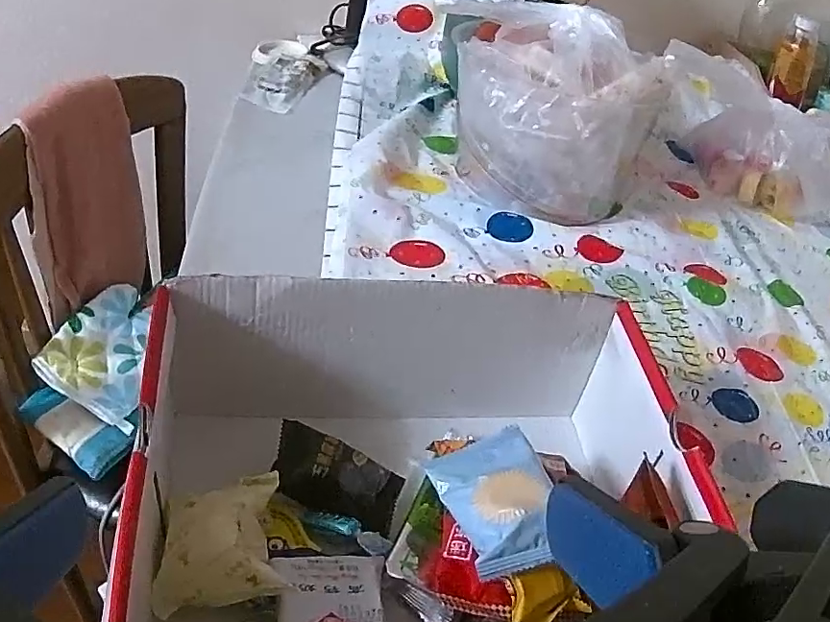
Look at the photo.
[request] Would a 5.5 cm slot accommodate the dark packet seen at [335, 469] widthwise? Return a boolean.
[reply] True
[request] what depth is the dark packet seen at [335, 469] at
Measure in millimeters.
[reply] Maybe 387 mm.
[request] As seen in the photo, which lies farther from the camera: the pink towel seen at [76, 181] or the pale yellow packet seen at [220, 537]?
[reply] Probably the pink towel.
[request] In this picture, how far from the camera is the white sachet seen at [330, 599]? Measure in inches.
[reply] About 13.1 in.
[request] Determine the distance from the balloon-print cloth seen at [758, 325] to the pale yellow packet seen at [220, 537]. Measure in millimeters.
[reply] Around 527 mm, point to point.
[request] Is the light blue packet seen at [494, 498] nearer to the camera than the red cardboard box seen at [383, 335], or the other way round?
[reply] The light blue packet is the nearer one.
